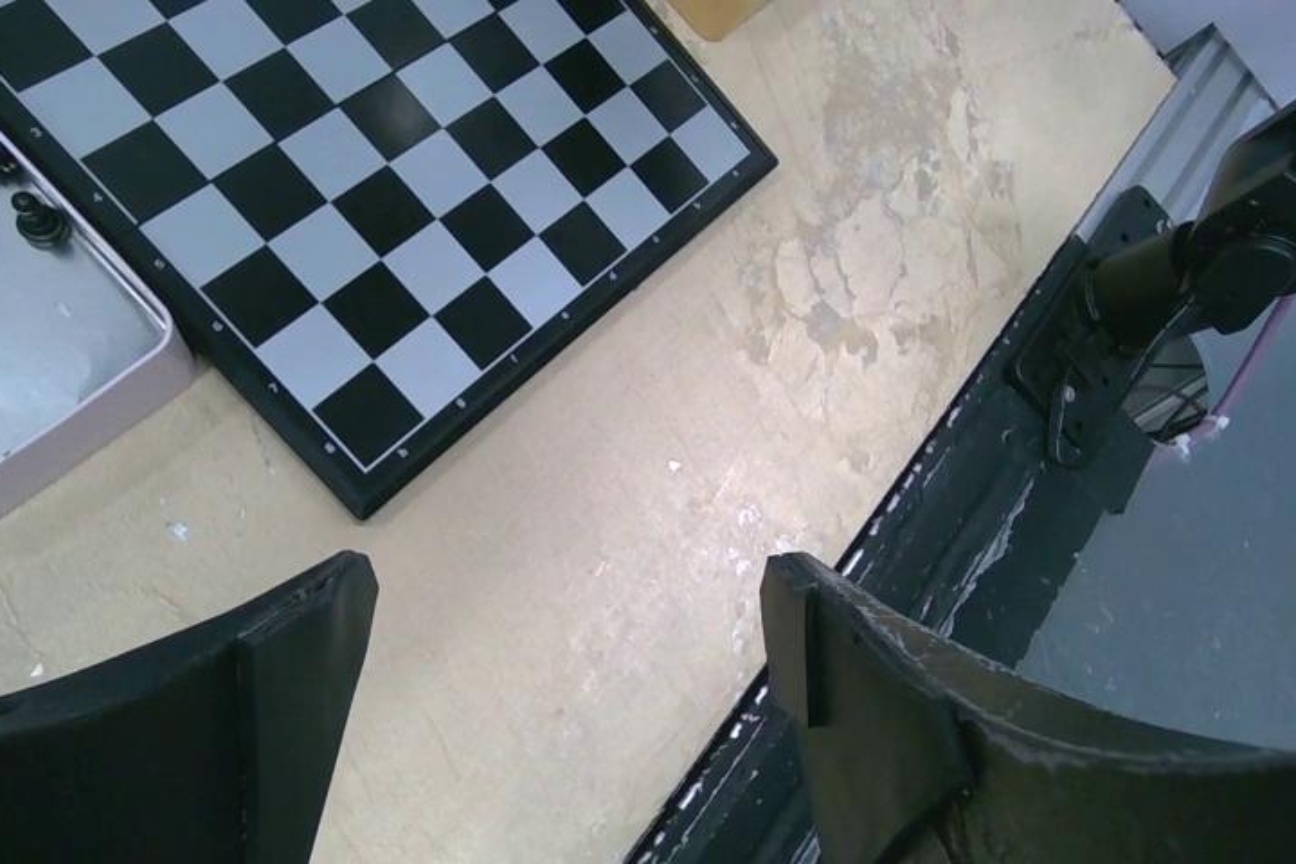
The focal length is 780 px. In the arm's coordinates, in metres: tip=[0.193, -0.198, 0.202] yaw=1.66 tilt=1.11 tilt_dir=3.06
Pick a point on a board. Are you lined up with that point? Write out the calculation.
Board: pixel (391, 179)
Going straight down, the gripper lands at: (448, 607)
Error right in the picture ~ -0.037 m
Error up in the picture ~ 0.179 m
Picture right, in the arm's axes = (cos(yaw), sin(yaw)) = (cos(1.66), sin(1.66)) = (-0.089, 0.996)
Picture up, in the arm's axes = (-sin(yaw), cos(yaw)) = (-0.996, -0.089)
Move = error right * picture right + error up * picture up = -0.037 * (-0.089, 0.996) + 0.179 * (-0.996, -0.089) = (-0.175, -0.053) m
Goal = tip + move = (0.193, -0.198) + (-0.175, -0.053) = (0.018, -0.251) m
Length of the move = sqrt((-0.175)**2 + (-0.053)**2) = 0.183 m
Lined up (within 0.02 m)? 0.183 >= 0.02, so no
